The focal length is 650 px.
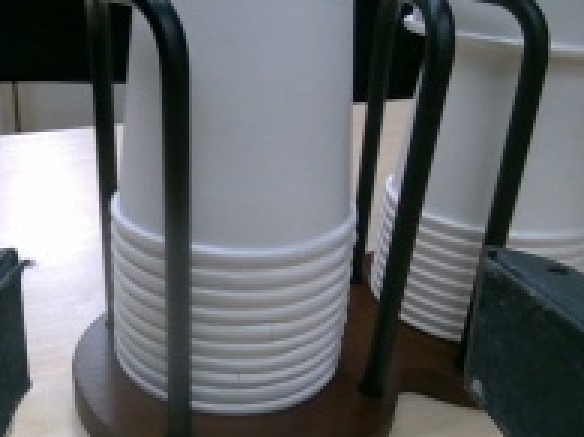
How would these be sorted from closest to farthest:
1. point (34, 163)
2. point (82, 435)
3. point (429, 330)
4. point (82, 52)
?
point (82, 435), point (429, 330), point (34, 163), point (82, 52)

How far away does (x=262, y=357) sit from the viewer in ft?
0.61

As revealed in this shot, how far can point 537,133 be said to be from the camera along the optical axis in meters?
0.22

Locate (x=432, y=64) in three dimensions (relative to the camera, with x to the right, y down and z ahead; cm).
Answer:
(3.4, -3.8, 17.1)

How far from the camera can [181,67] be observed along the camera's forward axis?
0.14 meters

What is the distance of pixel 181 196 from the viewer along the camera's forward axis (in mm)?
151

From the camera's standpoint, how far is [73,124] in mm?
1579

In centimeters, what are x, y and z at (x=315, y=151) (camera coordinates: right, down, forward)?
(0.5, -1.8, 17.5)

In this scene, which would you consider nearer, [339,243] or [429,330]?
[339,243]

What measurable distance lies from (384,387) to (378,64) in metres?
0.12

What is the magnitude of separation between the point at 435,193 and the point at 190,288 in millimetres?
105

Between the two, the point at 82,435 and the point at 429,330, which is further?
the point at 429,330

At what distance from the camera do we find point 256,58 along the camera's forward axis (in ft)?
0.52

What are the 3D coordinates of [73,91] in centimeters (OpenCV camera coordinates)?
(-53.8, -31.5, 155.2)

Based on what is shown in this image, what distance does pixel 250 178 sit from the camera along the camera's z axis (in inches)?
6.61

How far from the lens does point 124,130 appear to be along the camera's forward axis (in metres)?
0.18

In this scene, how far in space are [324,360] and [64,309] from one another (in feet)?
0.39

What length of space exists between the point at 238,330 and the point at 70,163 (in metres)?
0.30

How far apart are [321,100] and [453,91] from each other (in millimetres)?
68

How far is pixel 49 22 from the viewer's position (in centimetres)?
91.5

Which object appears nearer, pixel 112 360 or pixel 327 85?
pixel 327 85

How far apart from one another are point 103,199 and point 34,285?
91 mm

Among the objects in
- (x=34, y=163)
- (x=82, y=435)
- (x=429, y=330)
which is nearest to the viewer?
(x=82, y=435)
